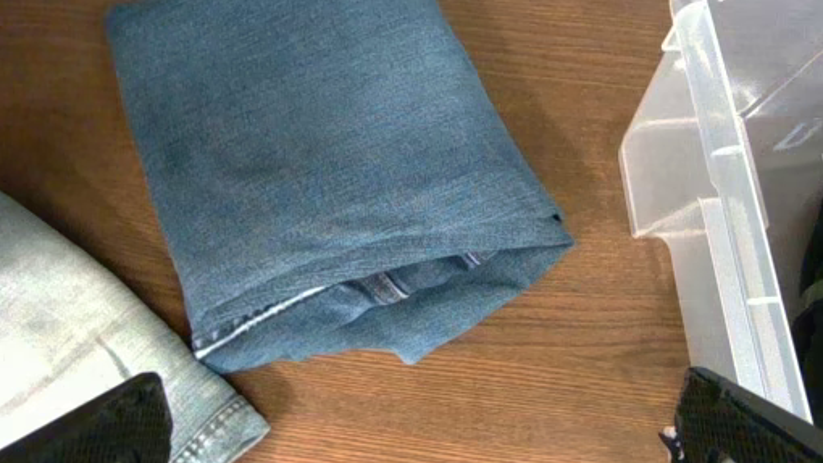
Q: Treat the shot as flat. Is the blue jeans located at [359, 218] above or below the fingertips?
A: above
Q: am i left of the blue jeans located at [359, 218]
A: no
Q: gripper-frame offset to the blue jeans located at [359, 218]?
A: 33 mm to the left, 41 mm down and 155 mm forward
